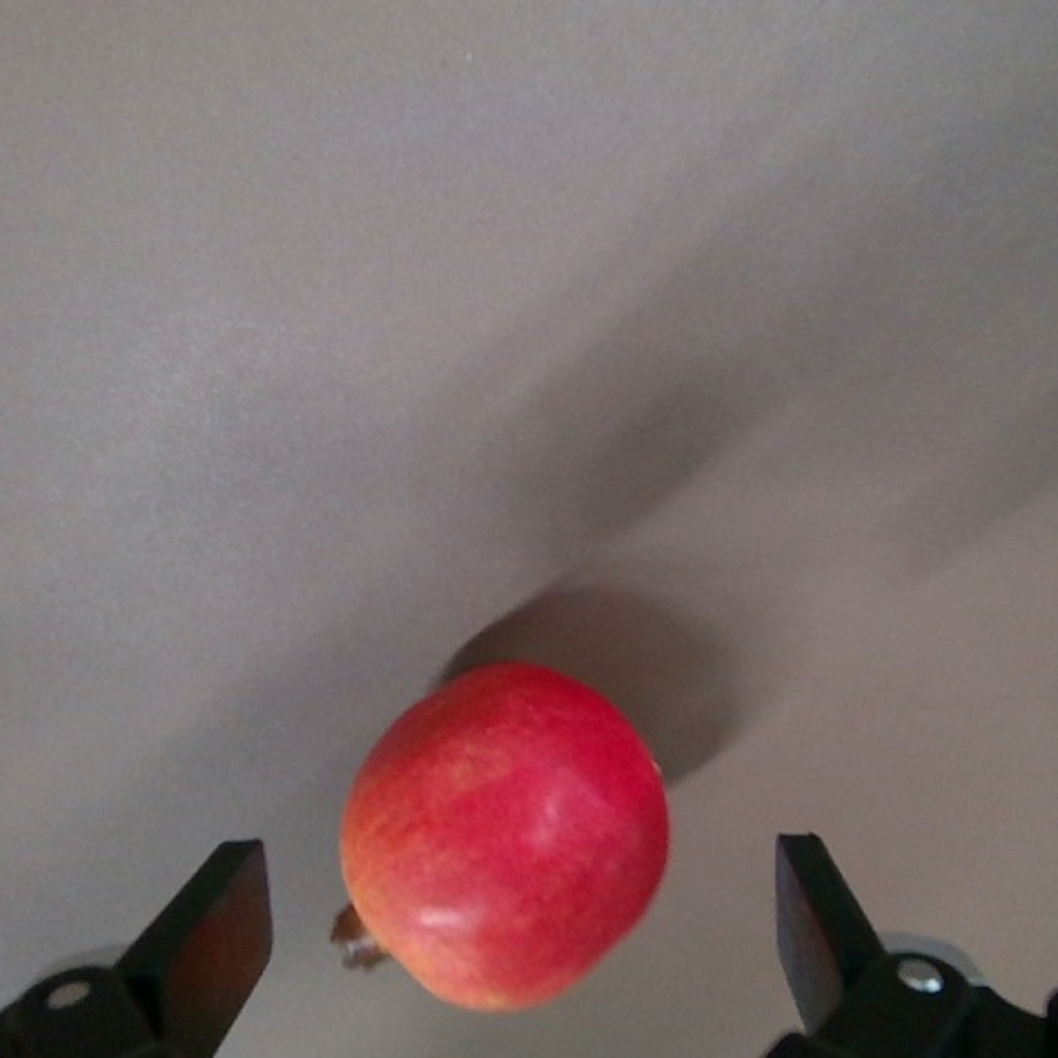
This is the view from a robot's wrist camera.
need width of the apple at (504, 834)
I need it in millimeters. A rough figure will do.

approx. 73 millimeters

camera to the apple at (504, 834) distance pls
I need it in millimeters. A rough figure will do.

approx. 178 millimeters

